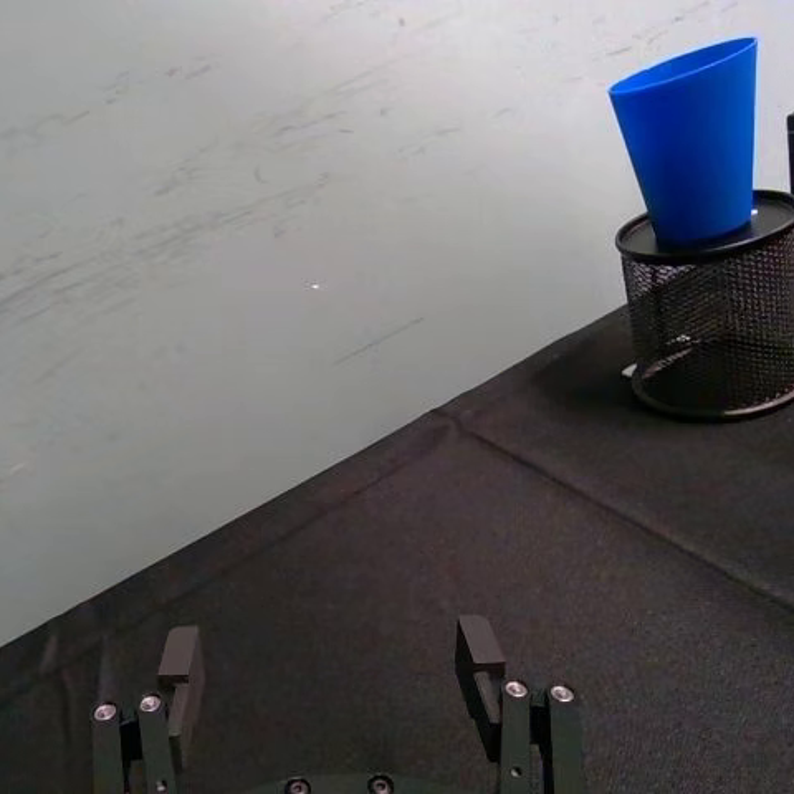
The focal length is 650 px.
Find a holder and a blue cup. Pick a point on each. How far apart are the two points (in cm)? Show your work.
Holder: pixel (715, 313), depth ≈ 32.7 cm
Blue cup: pixel (690, 139), depth ≈ 30.2 cm
Gap in the image plane ≈ 8.3 cm
Depth gap = 32.7 - 30.2 = 2.5 cm
Total distance = √(gap in the image plane² + depth gap²) = √(8.3² + 2.5²) = 8.7 cm
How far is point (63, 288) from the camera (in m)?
0.62
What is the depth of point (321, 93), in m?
0.64
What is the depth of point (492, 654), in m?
0.17
